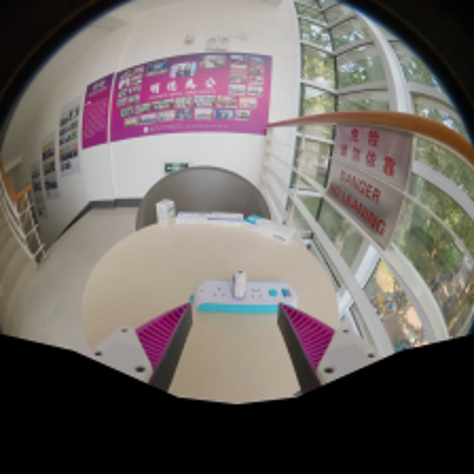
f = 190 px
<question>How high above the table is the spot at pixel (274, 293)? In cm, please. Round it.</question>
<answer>3</answer>
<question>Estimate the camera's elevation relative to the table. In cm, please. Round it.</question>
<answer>29</answer>
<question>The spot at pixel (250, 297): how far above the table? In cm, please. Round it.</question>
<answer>3</answer>
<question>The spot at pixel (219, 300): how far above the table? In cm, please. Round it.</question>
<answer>3</answer>
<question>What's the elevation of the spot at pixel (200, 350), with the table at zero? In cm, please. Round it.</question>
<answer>0</answer>
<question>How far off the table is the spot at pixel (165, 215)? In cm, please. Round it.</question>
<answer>4</answer>
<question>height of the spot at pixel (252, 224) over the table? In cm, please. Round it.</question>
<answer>2</answer>
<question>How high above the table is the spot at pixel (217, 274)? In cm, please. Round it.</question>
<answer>0</answer>
